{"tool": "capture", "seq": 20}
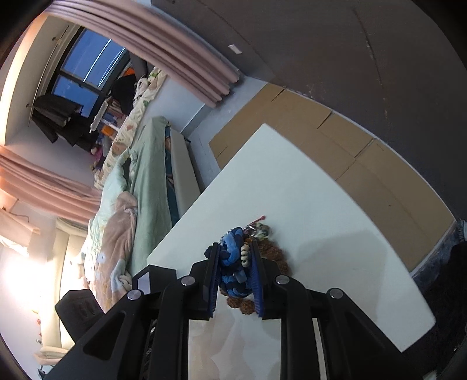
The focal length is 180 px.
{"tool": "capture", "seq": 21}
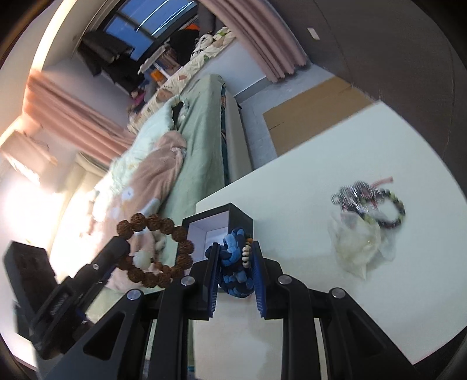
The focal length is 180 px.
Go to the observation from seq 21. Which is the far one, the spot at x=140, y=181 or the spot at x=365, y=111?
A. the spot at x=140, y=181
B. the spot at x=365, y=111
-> A
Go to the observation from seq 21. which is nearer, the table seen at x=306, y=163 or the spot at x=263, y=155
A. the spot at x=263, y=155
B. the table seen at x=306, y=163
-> B
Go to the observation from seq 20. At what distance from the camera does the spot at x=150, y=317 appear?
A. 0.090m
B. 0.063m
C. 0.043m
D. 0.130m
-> B
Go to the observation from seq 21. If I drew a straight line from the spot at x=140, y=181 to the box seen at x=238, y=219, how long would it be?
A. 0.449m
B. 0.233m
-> A
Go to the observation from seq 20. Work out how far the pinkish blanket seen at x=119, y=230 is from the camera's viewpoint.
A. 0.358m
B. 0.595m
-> B
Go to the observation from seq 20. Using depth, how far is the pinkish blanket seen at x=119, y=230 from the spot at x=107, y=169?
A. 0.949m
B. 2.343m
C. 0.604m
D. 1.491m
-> D
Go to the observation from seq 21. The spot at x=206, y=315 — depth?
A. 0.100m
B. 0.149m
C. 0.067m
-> C
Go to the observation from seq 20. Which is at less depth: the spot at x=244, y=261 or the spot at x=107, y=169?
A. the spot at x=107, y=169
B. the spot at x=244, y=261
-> B
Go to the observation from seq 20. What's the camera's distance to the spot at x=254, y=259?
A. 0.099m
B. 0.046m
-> A
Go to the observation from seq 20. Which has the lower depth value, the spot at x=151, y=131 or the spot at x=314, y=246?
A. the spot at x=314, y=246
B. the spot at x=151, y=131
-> A
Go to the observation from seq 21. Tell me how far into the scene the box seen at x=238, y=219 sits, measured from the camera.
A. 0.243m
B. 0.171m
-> A
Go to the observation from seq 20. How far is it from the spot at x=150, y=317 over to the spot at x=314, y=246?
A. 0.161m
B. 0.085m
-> A
